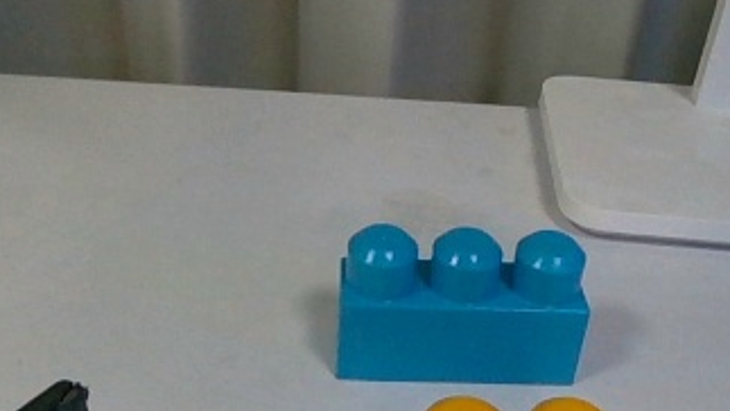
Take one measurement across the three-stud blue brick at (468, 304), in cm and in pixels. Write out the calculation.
True span ≈ 9.5 cm
Endpoints: (340, 301), (589, 308)
Span in the image = √((589 − 340)² + (308 − 301)²) = 249 px
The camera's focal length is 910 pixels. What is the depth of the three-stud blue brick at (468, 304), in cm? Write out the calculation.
Distance = focal length × true span / span in the image = 910 × 9.5 / 249 = 34.7 cm
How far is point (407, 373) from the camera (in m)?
0.359
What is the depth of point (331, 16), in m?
0.612
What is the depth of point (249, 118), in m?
0.566
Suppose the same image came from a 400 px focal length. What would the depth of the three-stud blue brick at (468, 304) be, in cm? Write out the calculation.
Distance = focal length × true span / span in the image = 400 × 9.5 / 249 = 15.3 cm
